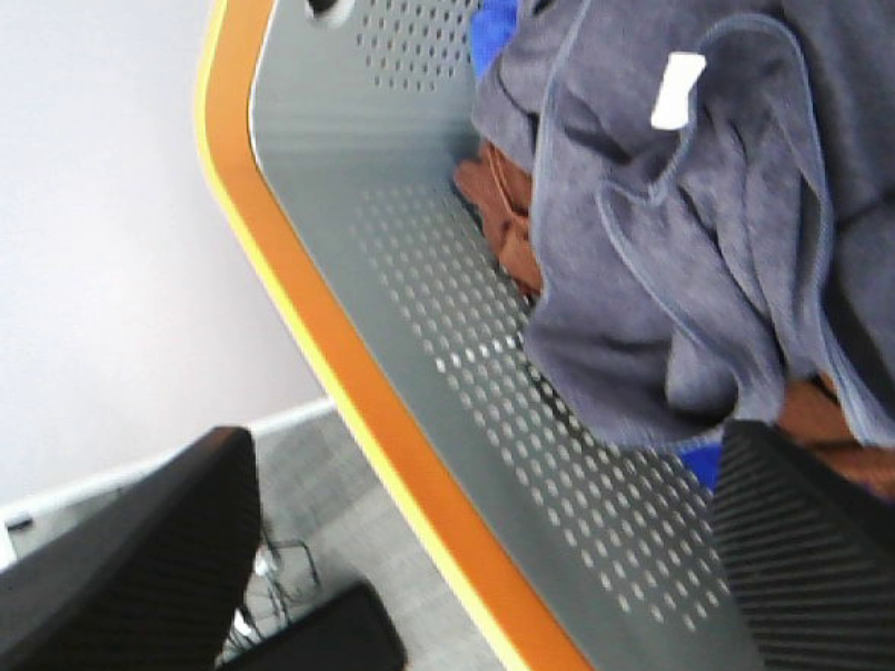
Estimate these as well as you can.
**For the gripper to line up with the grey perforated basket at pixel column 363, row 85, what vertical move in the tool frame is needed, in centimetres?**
up: 2.7 cm

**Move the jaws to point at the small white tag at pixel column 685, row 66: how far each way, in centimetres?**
right: 7.3 cm and up: 4.9 cm

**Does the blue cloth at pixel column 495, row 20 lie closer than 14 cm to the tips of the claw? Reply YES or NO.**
NO

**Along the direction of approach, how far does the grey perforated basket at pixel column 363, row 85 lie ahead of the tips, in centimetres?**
31.1 cm

